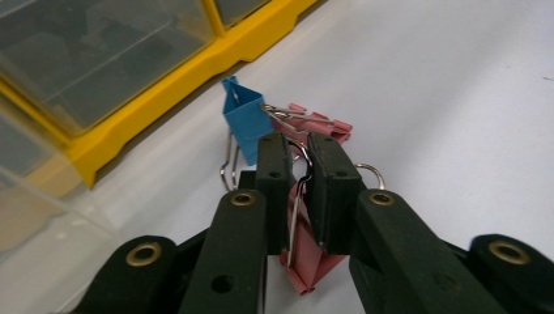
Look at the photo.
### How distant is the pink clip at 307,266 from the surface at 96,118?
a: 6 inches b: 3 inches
a

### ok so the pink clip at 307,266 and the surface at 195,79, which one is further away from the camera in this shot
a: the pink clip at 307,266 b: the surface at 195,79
b

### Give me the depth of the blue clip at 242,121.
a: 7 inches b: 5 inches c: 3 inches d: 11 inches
b

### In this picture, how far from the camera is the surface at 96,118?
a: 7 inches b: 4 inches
a

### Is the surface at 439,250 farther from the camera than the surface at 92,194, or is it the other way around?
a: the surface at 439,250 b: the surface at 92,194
b

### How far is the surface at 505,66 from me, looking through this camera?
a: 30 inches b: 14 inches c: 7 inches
c

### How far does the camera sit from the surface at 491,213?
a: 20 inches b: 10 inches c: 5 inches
c

